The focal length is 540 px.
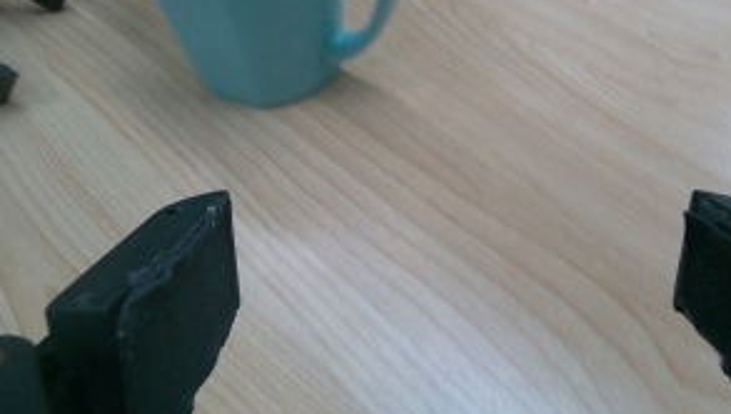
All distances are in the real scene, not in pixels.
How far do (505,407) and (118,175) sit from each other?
17.9 cm

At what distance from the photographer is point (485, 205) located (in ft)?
0.684

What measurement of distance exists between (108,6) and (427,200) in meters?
0.234

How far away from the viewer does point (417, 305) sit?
18.6 centimetres

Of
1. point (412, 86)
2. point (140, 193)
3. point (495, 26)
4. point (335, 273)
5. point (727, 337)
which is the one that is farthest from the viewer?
point (495, 26)

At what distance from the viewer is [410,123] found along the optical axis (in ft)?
0.788

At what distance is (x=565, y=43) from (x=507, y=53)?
0.102ft

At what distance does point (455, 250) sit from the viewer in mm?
198

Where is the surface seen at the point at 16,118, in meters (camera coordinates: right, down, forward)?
(-0.163, -0.042, 0.266)

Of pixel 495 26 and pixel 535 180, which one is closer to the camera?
pixel 535 180

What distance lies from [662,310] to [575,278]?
30mm

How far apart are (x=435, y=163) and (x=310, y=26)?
3.03 inches

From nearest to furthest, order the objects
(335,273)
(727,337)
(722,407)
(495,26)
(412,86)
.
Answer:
1. (727,337)
2. (722,407)
3. (335,273)
4. (412,86)
5. (495,26)

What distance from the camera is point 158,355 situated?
0.234 feet

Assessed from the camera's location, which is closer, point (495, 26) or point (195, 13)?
point (195, 13)

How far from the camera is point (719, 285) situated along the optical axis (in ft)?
0.260

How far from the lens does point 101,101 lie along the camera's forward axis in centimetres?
26.8

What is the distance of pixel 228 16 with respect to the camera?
21.2cm

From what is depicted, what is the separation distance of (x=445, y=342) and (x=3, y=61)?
27.4 cm

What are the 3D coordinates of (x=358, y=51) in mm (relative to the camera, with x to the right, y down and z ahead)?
(-3, -68, 235)

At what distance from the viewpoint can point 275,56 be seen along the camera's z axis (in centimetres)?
23.0

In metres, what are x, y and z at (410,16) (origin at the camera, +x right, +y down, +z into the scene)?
(0.025, -0.104, 0.290)

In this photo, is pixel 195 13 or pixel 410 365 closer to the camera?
pixel 410 365
